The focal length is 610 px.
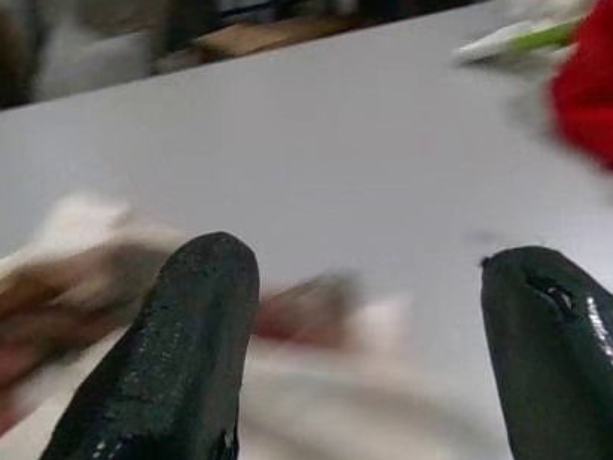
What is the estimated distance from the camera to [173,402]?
62mm

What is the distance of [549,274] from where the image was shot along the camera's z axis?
8.0 cm

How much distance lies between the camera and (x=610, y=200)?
35.6 cm

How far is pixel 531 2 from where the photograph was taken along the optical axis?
2.203ft

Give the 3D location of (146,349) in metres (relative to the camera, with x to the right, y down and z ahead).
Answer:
(-0.018, 0.013, 0.067)

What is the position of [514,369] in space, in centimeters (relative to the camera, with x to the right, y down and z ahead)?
(2.9, 2.0, 8.5)

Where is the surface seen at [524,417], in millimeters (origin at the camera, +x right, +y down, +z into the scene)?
(30, 26, 81)

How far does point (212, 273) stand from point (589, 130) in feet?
1.33

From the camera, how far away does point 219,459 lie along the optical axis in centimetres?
7.4

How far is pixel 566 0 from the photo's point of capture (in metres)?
0.65

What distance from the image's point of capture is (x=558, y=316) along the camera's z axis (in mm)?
74

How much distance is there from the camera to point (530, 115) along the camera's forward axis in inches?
19.26

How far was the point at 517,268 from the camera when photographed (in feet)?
0.28

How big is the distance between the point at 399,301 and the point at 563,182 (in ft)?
0.56
